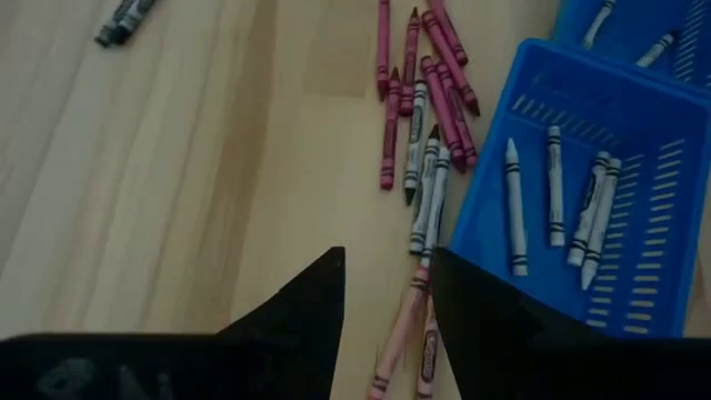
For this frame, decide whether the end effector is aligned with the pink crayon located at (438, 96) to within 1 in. no
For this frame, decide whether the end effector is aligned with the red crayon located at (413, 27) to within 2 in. no
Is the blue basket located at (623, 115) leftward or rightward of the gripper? right
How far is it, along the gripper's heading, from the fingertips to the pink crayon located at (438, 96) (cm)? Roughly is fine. 17
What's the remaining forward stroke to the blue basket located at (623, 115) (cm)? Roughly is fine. 13
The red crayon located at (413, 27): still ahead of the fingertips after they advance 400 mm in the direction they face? no
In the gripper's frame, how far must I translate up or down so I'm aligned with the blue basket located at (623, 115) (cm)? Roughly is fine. up: 3
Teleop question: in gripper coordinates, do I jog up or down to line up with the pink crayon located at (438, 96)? up
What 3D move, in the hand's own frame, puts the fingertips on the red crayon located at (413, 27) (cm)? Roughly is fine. right: 3, up: 9 and forward: 20
